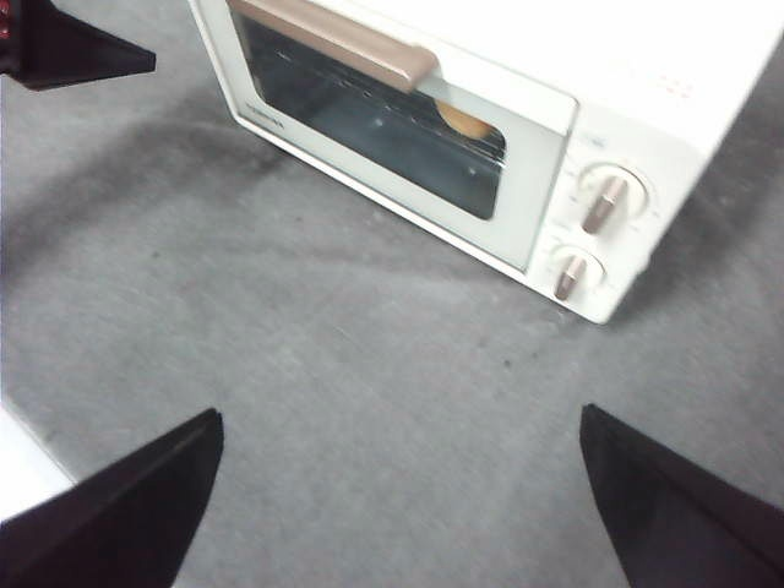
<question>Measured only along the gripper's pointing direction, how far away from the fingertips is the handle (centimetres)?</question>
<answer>Close to 21 cm.</answer>
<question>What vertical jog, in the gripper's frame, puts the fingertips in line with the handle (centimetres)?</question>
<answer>Jog 8 cm up.</answer>
